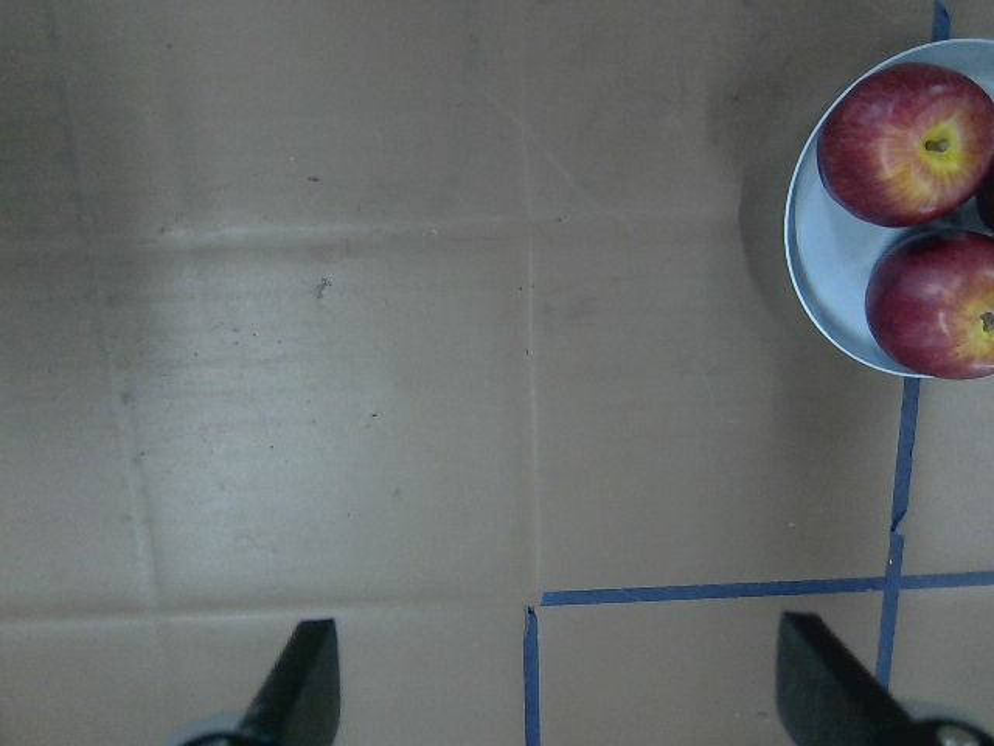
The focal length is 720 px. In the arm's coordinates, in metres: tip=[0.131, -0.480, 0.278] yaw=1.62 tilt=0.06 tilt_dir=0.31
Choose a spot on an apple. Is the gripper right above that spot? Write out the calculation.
Apple: pixel (906, 143)
Spot straight below the gripper: (516, 398)
Gap right in the image ≈ 0.181 m
Gap up in the image ≈ 0.132 m
Image right, in the arm's axes = (cos(yaw), sin(yaw)) = (cos(1.62), sin(1.62)) = (-0.049, 0.999)
Image up, in the arm's axes = (-sin(yaw), cos(yaw)) = (-0.999, -0.049)
Move = gap right · image right + gap up · image up = 0.181 · (-0.049, 0.999) + 0.132 · (-0.999, -0.049) = (-0.141, 0.174) m
Goal = tip + move = (0.131, -0.480) + (-0.141, 0.174) = (-0.010, -0.306) m
Distance to move = √((-0.141)² + 0.174²) = 0.224 m
Lined up (within 0.02 m)? 0.224 ≥ 0.02, so no
